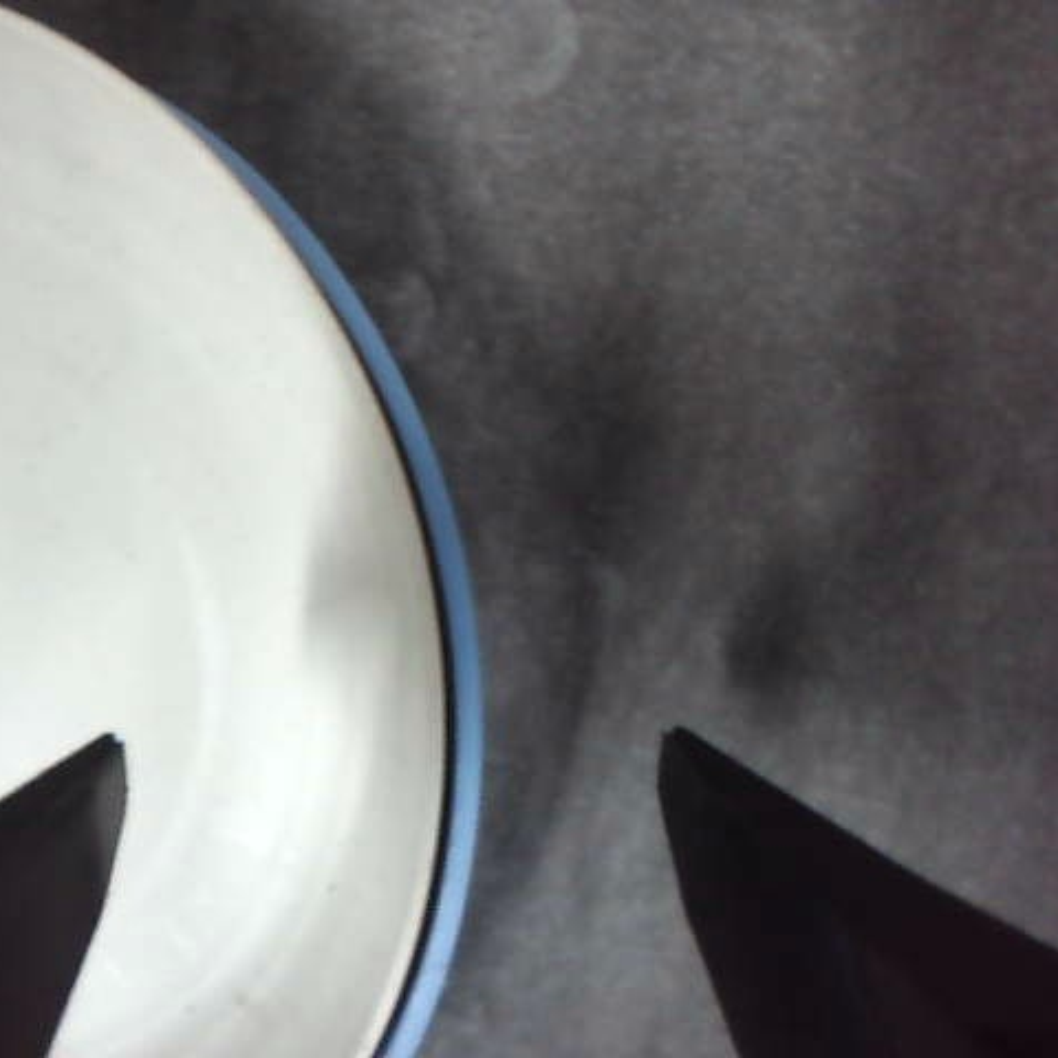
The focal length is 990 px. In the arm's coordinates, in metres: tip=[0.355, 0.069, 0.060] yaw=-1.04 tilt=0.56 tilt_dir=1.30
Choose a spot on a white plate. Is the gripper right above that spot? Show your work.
White plate: pixel (36, 468)
Where the gripper would land: (428, 749)
Offset right in the picture ≈ -0.077 m
Offset up in the picture ≈ 0.041 m
Picture right, in the arm's axes = (cos(yaw), sin(yaw)) = (cos(-1.04), sin(-1.04)) = (0.506, -0.862)
Picture up, in the arm's axes = (-sin(yaw), cos(yaw)) = (0.862, 0.506)
Move = offset right * picture right + offset up * picture up = -0.077 * (0.506, -0.862) + 0.041 * (0.862, 0.506) = (-0.004, 0.087) m
New position = tip + move = (0.355, 0.069) + (-0.004, 0.087) = (0.351, 0.156) m
Length of the move = sqrt((-0.004)^2 + 0.087^2) = 0.087 m
Lined up (within 0.02 m)? 0.087 >= 0.02, so no
